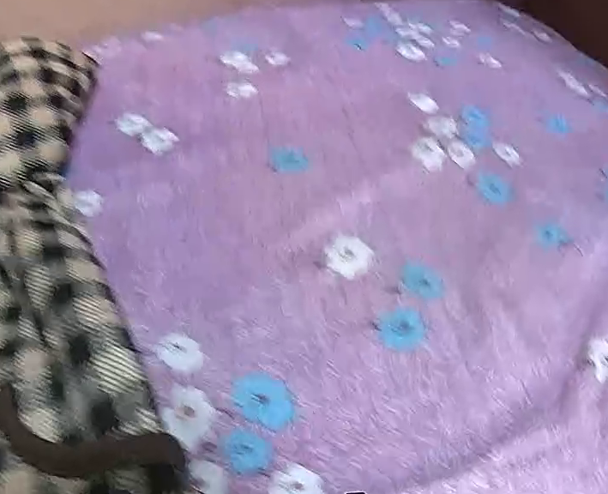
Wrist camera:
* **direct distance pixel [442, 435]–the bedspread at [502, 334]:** 6.1 cm
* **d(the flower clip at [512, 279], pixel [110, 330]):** no flower clip in view
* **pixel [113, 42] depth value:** 50.1 cm
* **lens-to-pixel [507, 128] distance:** 35.4 cm
